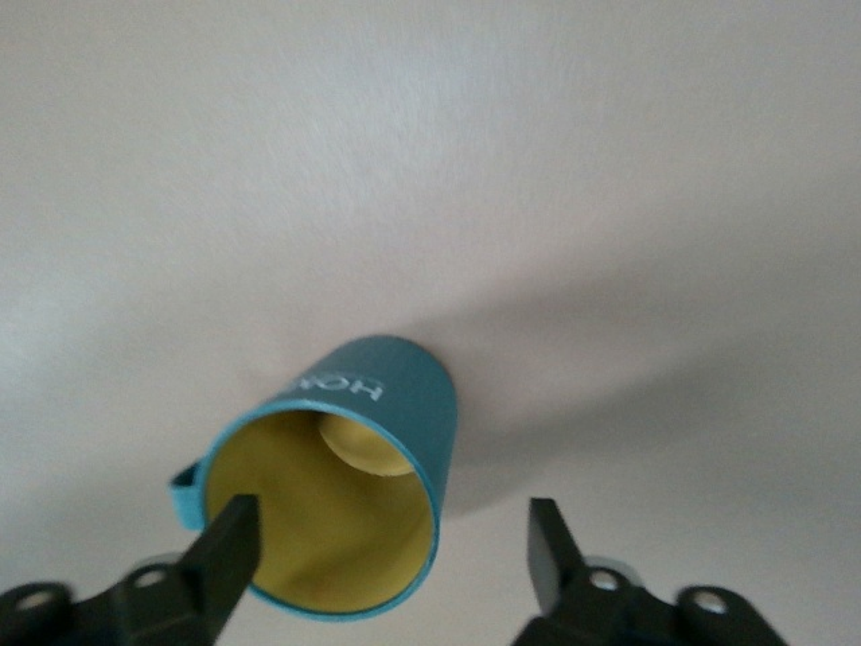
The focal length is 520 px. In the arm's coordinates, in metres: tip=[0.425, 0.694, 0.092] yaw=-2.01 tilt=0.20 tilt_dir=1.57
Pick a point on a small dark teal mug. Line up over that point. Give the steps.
Small dark teal mug: pixel (345, 456)
Going straight down, the gripper lands at: (444, 407)
Error right in the picture ≈ -0.049 m
Error up in the picture ≈ -0.023 m
Picture right, in the arm's axes = (cos(yaw), sin(yaw)) = (cos(-2.01), sin(-2.01)) = (-0.425, -0.905)
Picture up, in the arm's axes = (-sin(yaw), cos(yaw)) = (0.905, -0.425)
Move = error right · picture right + error up · picture up = -0.049 · (-0.425, -0.905) + (-0.023) · (0.905, -0.425) = (0.000, 0.054) m
Goal = tip + move = (0.425, 0.694) + (0.000, 0.054) = (0.425, 0.748) m
Length of the move = √(0.000² + 0.054²) = 0.054 m
Lined up already (within 0.02 m)? 0.054 ≥ 0.02, so no
